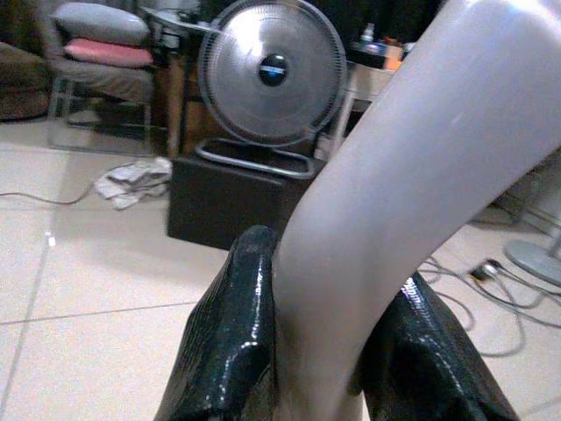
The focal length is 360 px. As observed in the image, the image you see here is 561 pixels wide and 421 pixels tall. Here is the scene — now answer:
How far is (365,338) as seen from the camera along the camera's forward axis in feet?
0.20

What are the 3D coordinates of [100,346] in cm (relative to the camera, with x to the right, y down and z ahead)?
(-40.1, 31.5, 79.2)

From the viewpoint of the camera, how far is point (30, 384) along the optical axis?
0.70 meters

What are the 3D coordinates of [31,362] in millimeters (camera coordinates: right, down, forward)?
(-516, 326, 740)

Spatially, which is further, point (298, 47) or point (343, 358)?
point (298, 47)

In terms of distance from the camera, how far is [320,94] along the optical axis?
1027mm

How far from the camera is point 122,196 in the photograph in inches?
50.00

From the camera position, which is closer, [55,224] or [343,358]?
[343,358]

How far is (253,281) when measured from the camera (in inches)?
2.35

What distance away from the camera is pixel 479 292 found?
1210 millimetres

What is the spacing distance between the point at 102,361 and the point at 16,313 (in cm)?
25.0

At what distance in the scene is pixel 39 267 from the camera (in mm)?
932

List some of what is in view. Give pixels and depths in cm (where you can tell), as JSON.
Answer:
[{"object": "fan", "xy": [272, 74], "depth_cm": 98.6}, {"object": "dustpan handle", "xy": [412, 176]}]

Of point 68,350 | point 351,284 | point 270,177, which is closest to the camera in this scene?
point 351,284

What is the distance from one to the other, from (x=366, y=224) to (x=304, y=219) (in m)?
0.01

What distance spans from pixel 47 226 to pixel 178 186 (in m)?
0.41

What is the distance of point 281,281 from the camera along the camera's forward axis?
0.07m

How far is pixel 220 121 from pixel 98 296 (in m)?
0.57
